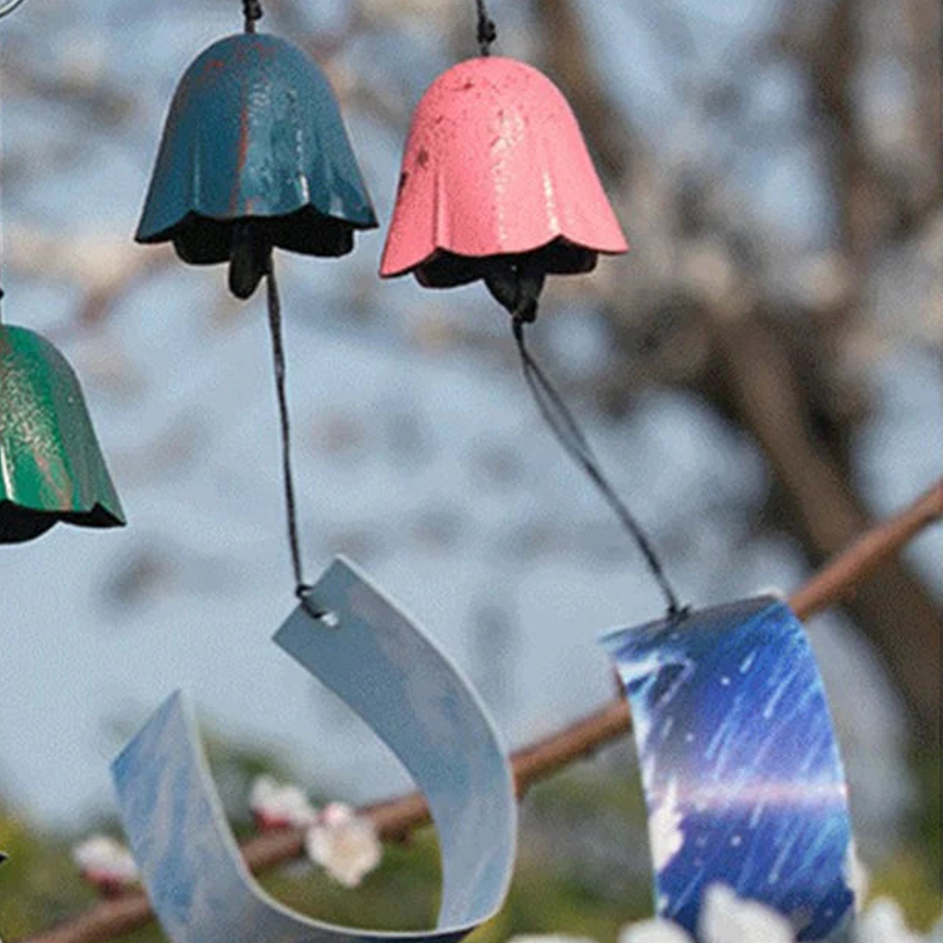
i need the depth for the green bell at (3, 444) 69.7 cm
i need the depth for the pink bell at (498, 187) 70.8 cm
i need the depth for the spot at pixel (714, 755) 65.2 cm
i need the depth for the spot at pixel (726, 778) 64.7 cm
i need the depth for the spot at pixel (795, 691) 66.1 cm
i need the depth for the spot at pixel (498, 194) 70.8 cm
